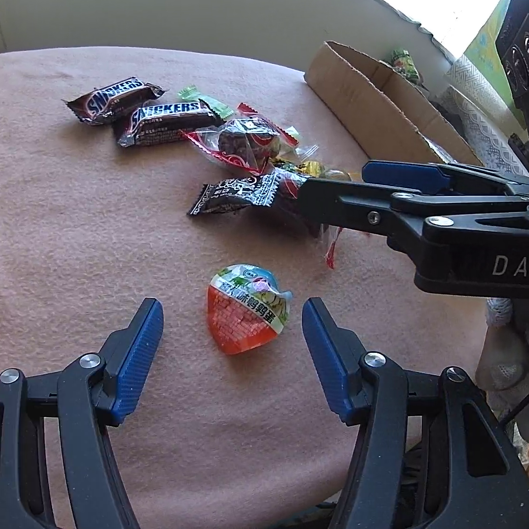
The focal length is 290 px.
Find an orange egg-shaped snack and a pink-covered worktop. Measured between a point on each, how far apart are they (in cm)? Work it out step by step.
Orange egg-shaped snack: pixel (247, 316), depth ≈ 12.4 cm
Pink-covered worktop: pixel (3, 245), depth ≈ 11.6 cm
Offset across the image ≈ 12.9 cm
Depth offset = 12.4 − 11.6 = 0.8 cm
Distance = √(offset across the image² + depth offset²) = √(12.9² + 0.8²) = 12.9 cm
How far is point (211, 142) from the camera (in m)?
0.180
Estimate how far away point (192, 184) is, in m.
0.181
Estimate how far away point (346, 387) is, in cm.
6.2
